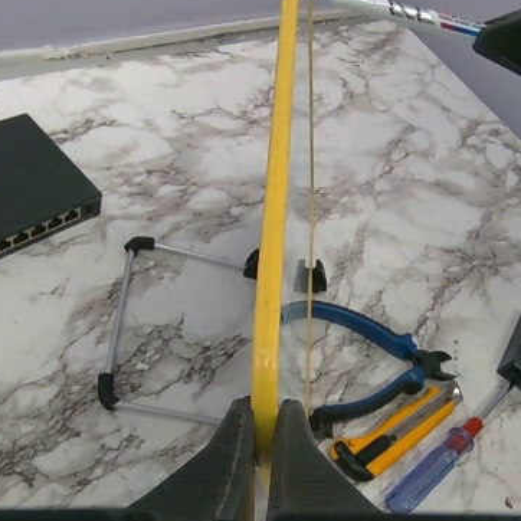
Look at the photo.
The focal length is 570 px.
- Suppose the screwdriver near (426,475) and a cup placed at the exact middle of the image trade positions. Which way does the cup travel, left or right?
1: right
2: left
- 1: right
- For a time-of-flight sensor at the lens, would the marker near (410,17) or the screwdriver near (426,475) return its echo later? Pick the marker near (410,17) or the screwdriver near (426,475).
1: the screwdriver
2: the marker
- 1: the screwdriver
- To make the screwdriver near (426,475) as far from the camera as the marker near (410,17), which way would the screwdriver near (426,475) need to move, away from the camera or toward the camera?
1: toward the camera
2: away from the camera
- 1: toward the camera
